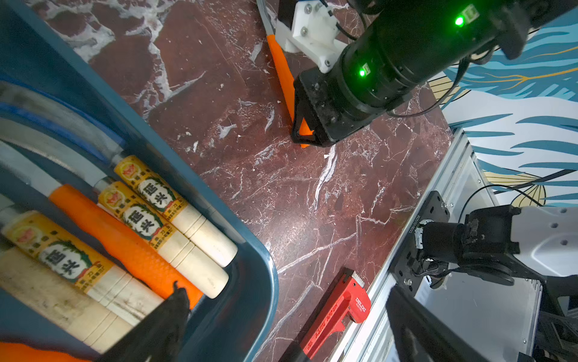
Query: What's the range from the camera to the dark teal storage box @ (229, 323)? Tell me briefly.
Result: Close to 19.1 centimetres.
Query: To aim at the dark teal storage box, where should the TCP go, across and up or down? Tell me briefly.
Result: 5.5 centimetres left and 11.1 centimetres down, then it's aligned.
